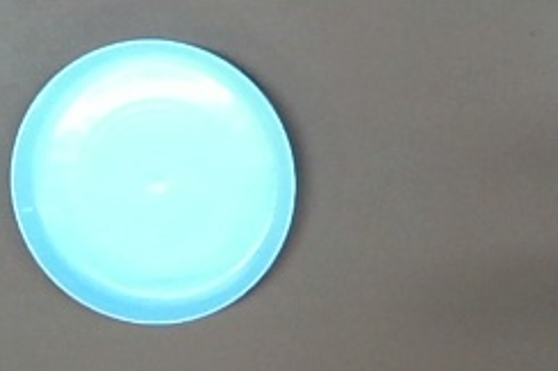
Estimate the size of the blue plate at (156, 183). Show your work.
Physical span ≈ 18.8 cm
Edges: (10, 182), (297, 182)
Span in pixels = 297 − 10 = 287 px
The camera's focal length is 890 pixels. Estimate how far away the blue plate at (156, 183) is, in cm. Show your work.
Distance from the camera = focal length × physical span ÷ span in pixels = 890 × 18.8 ÷ 287 = 58.3 cm
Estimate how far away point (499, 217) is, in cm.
59.3
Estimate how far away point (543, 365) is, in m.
0.606
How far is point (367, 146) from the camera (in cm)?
58.8
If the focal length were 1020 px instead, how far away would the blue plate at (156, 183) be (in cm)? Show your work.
Distance from the camera = focal length × physical span ÷ span in pixels = 1020 × 18.8 ÷ 287 = 66.8 cm
